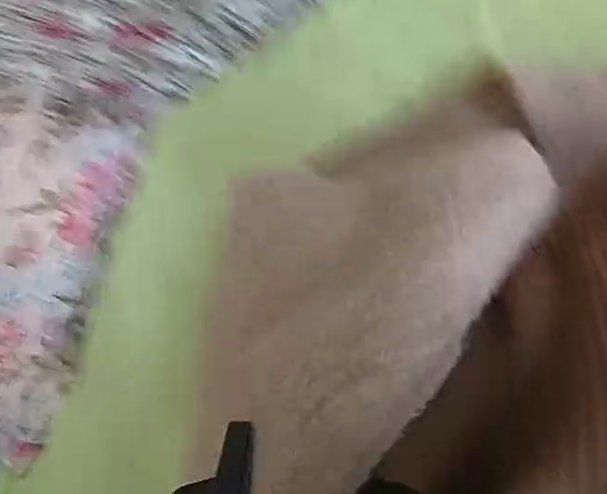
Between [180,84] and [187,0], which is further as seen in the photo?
[180,84]

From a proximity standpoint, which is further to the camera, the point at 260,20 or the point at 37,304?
the point at 37,304

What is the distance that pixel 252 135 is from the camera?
1.219ft

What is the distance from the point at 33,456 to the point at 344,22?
22.42 inches

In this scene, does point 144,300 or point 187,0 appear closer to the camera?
point 187,0

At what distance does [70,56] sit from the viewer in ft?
1.66

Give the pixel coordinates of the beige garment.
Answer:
(297, 332)

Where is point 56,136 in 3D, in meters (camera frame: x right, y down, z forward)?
(-0.264, -0.123, 0.564)

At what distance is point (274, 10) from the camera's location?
0.39 metres

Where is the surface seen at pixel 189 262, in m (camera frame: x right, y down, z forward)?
(-0.080, 0.010, 0.395)

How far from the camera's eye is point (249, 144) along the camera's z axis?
37.3 centimetres

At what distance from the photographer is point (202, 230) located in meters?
0.39

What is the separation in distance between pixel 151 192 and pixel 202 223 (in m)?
0.13

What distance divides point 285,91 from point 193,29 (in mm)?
126

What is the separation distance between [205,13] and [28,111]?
300 mm

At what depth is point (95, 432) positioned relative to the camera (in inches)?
17.92

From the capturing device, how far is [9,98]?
1.929 feet

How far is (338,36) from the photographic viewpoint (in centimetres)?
32.0
